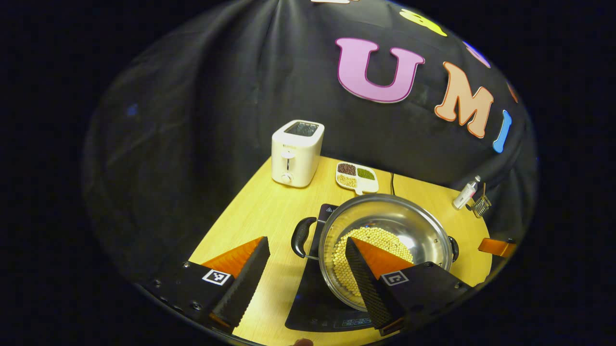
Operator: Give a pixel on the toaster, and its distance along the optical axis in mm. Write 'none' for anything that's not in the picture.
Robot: (296, 153), 373 millimeters
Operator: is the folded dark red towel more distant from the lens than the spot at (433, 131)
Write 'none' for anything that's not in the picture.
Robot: none
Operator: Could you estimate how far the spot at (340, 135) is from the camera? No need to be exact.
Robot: 591 millimeters
